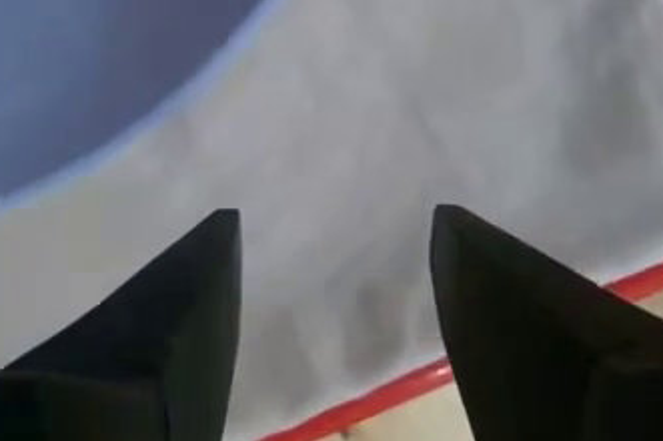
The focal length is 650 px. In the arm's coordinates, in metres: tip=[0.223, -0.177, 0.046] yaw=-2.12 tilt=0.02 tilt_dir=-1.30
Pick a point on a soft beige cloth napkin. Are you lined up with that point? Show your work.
Soft beige cloth napkin: at (467, 73)
Spot straight below the gripper: (315, 124)
Gap right in the picture: about 0.037 m
Gap up in the picture: about 0.013 m
Picture right, in the arm's axes = (cos(yaw), sin(yaw)) = (cos(-2.12), sin(-2.12)) = (-0.522, -0.853)
Picture up, in the arm's axes = (-sin(yaw), cos(yaw)) = (0.853, -0.522)
Move = gap right * picture right + gap up * picture up = 0.037 * (-0.522, -0.853) + 0.013 * (0.853, -0.522) = (-0.008, -0.038) m
New position = tip + move = (0.223, -0.177) + (-0.008, -0.038) = (0.215, -0.215) m
Distance to move = sqrt((-0.008)^2 + (-0.038)^2) = 0.039 m
Lined up (within 0.02 m)? 0.039 >= 0.02, so no
